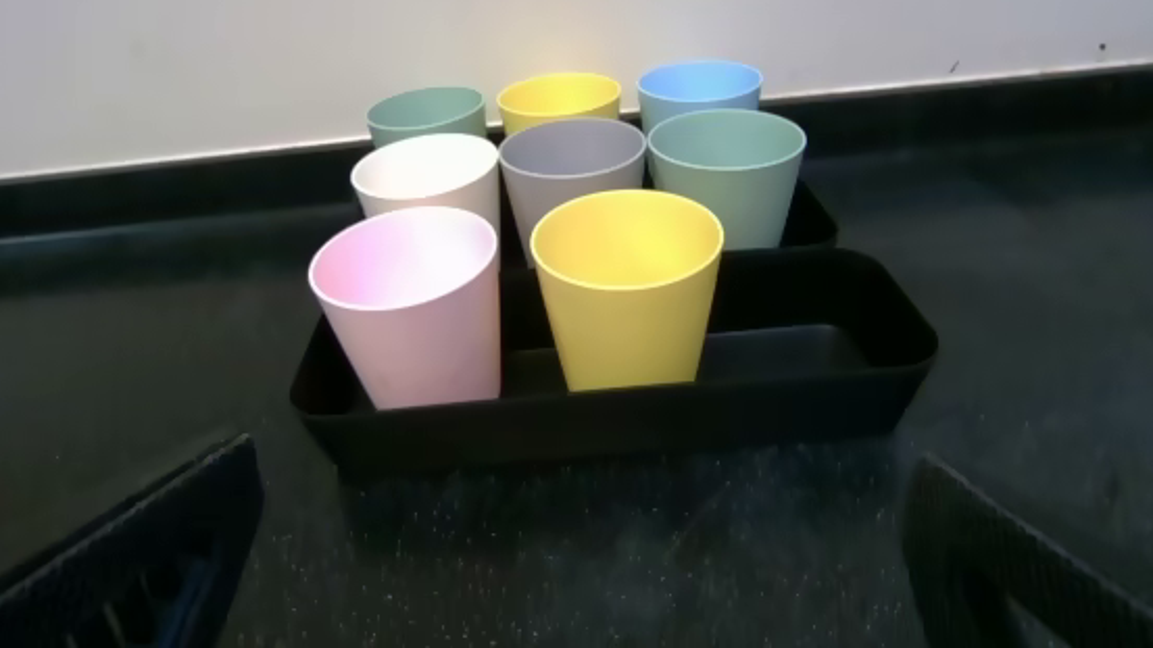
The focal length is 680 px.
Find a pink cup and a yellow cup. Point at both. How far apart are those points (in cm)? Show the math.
Pink cup: pixel (403, 271), depth ≈ 35.7 cm
Yellow cup: pixel (626, 242), depth ≈ 36.5 cm
Offset across the image ≈ 12.0 cm
Depth offset = 36.5 − 35.7 = 0.8 cm
Distance = √(offset across the image² + depth offset²) = √(12.0² + 0.8²) = 12.0 cm
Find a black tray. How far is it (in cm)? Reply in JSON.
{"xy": [820, 349], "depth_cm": 37.9}
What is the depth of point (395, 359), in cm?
29.8
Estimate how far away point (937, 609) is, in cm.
8.2
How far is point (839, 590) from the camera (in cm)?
26.1
